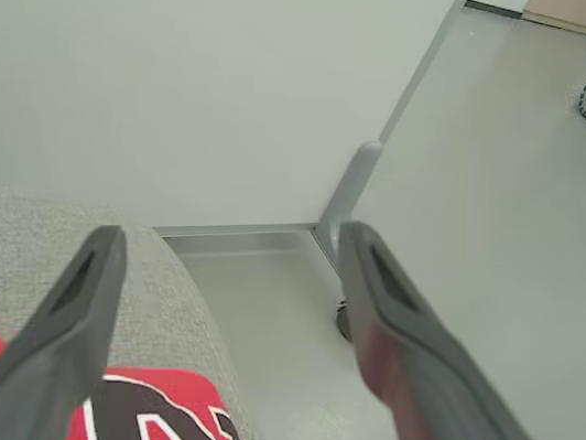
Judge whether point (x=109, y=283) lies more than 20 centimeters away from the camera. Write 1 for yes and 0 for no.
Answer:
0
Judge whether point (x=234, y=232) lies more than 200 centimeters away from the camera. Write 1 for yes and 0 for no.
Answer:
0
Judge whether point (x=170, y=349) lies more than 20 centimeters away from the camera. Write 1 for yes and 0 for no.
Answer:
1
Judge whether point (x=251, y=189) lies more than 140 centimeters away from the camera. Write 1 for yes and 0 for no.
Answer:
0
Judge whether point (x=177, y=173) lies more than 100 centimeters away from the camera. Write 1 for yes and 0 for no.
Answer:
0
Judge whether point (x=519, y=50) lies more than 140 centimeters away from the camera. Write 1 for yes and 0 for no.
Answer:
1
